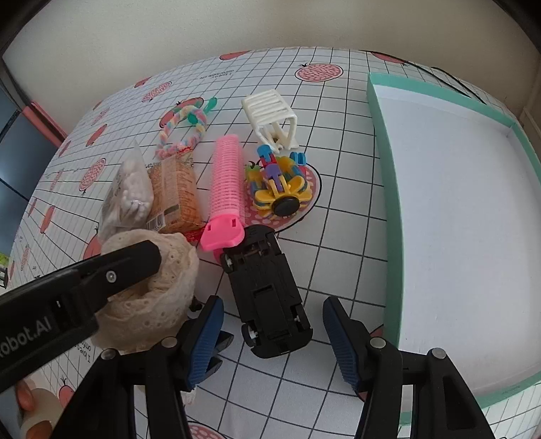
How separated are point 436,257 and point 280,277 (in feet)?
0.35

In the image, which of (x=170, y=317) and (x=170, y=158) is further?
(x=170, y=158)

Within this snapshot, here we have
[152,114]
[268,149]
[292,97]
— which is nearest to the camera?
[268,149]

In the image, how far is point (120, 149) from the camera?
0.27 meters

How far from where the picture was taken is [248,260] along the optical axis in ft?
0.39

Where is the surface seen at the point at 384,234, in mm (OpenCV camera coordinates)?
(78, 9, 134)

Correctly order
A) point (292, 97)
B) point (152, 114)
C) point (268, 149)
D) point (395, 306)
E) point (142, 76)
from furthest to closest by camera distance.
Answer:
1. point (142, 76)
2. point (152, 114)
3. point (292, 97)
4. point (268, 149)
5. point (395, 306)

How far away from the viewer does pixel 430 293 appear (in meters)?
0.11

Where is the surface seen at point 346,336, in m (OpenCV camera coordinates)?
(0.032, 0.047, 0.077)

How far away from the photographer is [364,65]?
24.9 cm

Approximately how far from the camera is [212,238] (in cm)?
12.6

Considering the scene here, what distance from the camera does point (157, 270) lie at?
0.313 ft

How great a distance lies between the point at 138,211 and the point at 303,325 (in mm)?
129

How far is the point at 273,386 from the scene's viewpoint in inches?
4.10

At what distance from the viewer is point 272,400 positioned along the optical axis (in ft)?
0.33

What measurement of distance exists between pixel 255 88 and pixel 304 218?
206 millimetres

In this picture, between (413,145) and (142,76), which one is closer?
(413,145)

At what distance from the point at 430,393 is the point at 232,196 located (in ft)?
0.49

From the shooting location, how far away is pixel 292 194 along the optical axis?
131mm

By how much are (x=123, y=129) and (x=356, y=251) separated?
412 millimetres

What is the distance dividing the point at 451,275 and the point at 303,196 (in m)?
0.12

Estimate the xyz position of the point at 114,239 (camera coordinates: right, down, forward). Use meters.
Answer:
(-0.093, 0.010, 0.106)
